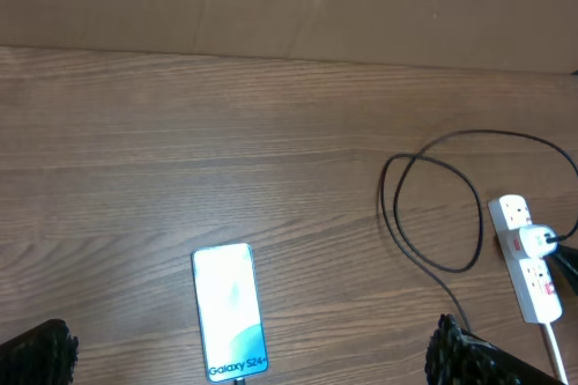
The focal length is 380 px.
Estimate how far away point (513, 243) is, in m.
0.598
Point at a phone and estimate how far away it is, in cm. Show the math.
Location: (234, 335)
Edge pixels: (221, 247), (238, 377)
Apparent size = sqrt((238 - 221)^2 + (377 - 247)^2) = 131 px
Actual size: about 15.9 cm
Depth = focal length * actual size / apparent size = 380 * 15.9 / 131 = 46.1 cm
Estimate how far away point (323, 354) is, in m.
0.494
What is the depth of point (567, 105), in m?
0.789
